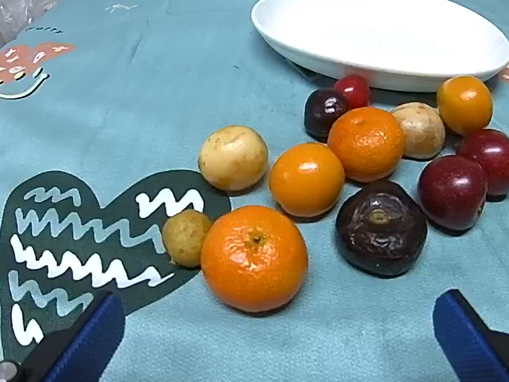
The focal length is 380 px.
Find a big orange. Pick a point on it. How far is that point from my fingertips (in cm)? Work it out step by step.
Where the fingertips would meet: at (276, 283), depth ≈ 13.1 cm
Big orange: at (254, 256), depth ≈ 14.6 cm
Ahead = object depth − fingertip depth = 14.6 − 13.1 = 1.5 cm
Right of the fingertips ≈ -0.8 cm
Down from the fingertips ≈ -0.7 cm
Total distance = √(ahead² + right² + down²) = √(1.5² + (-0.8)² + (-0.7)²) = 1.8 cm
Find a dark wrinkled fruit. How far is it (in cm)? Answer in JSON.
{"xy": [382, 228], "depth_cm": 17.2}
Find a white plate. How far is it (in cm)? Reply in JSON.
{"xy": [406, 40], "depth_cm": 35.9}
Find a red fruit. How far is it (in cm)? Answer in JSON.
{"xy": [492, 150], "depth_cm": 19.1}
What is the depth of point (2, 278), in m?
0.17
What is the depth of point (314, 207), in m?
0.19
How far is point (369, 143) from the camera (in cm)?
20.0
